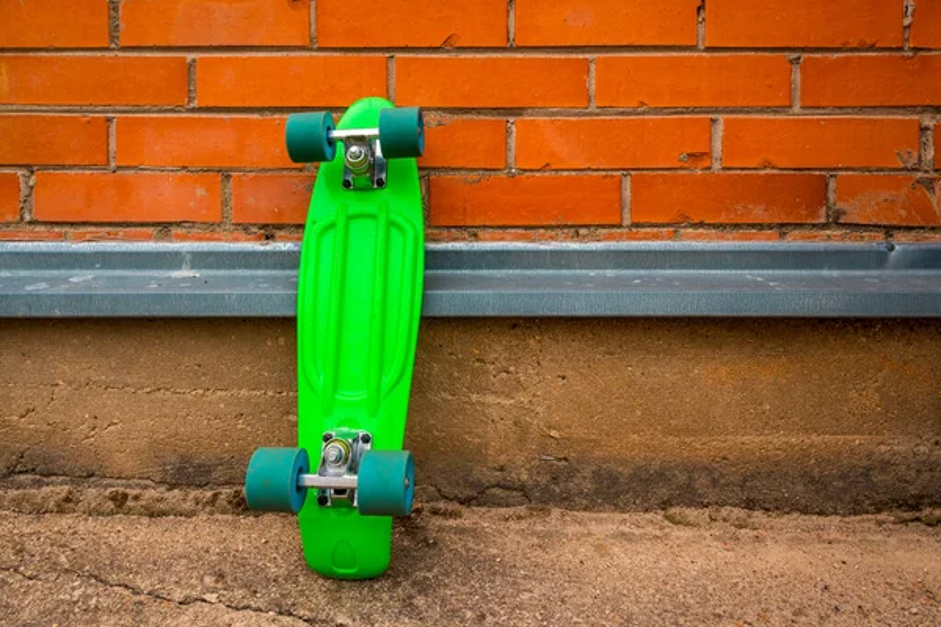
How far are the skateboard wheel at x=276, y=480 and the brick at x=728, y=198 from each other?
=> 2.2 ft.
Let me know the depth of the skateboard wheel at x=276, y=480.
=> 4.2 ft.
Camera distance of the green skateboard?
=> 4.7 ft.
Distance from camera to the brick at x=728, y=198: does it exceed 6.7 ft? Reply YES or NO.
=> NO.
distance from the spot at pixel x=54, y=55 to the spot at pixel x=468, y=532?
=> 2.6 ft.
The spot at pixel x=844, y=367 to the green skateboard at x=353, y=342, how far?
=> 1.9 ft.
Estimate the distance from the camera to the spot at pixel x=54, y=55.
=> 5.0 ft.
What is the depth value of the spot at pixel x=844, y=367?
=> 4.9 ft.
